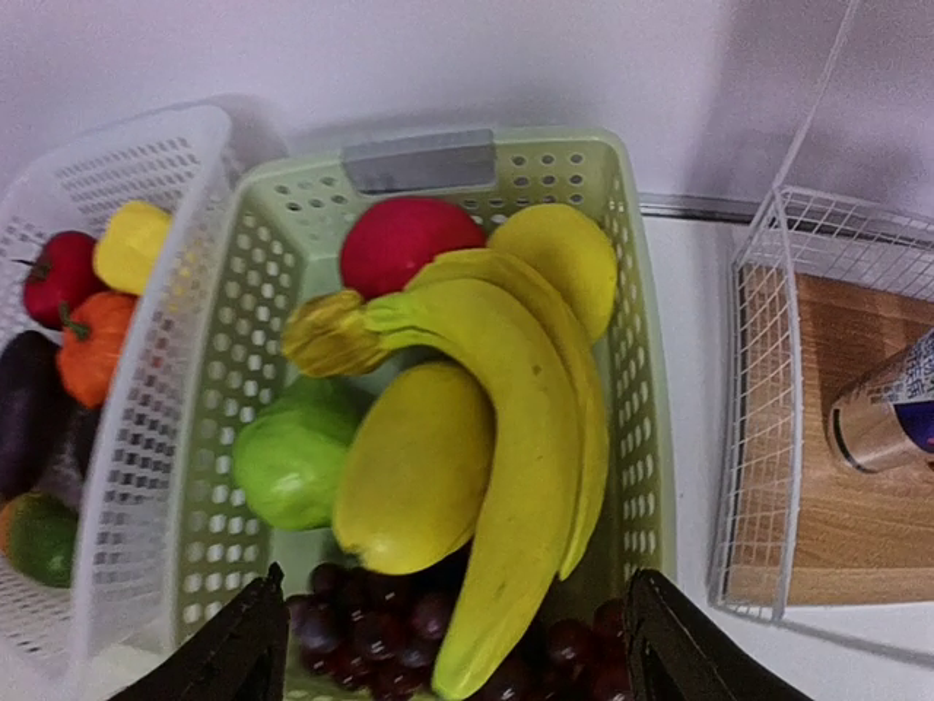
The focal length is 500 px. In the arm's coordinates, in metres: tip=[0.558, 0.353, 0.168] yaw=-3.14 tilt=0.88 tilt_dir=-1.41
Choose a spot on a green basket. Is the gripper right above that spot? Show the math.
Green basket: pixel (296, 205)
Where the gripper would land: (483, 590)
Offset right in the picture ~ -0.113 m
Offset up in the picture ~ 0.205 m
Picture right, in the arm's axes = (cos(yaw), sin(yaw)) = (cos(-3.14), sin(-3.14)) = (-1.000, -0.002)
Picture up, in the arm's axes = (-sin(yaw), cos(yaw)) = (0.002, -1.000)
Move = offset right * picture right + offset up * picture up = -0.113 * (-1.000, -0.002) + 0.205 * (0.002, -1.000) = (0.113, -0.205) m
New position = tip + move = (0.558, 0.353) + (0.113, -0.205) = (0.671, 0.148) m
Distance to move = sqrt(0.113**2 + (-0.205)**2) = 0.234 m
Lined up (within 0.02 m)? 0.234 >= 0.02, so no
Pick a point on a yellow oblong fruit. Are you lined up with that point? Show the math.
Yellow oblong fruit: pixel (552, 237)
Where the gripper would land: (483, 590)
Offset right in the picture ~ 0.031 m
Offset up in the picture ~ 0.146 m
Picture right, in the arm's axes = (cos(yaw), sin(yaw)) = (cos(-3.14), sin(-3.14)) = (-1.000, -0.002)
Picture up, in the arm's axes = (-sin(yaw), cos(yaw)) = (0.002, -1.000)
Move = offset right * picture right + offset up * picture up = 0.031 * (-1.000, -0.002) + 0.146 * (0.002, -1.000) = (-0.031, -0.146) m
New position = tip + move = (0.558, 0.353) + (-0.031, -0.146) = (0.527, 0.207) m
Distance to move = sqrt((-0.031)**2 + (-0.146)**2) = 0.149 m
Lined up (within 0.02 m)? 0.149 >= 0.02, so no
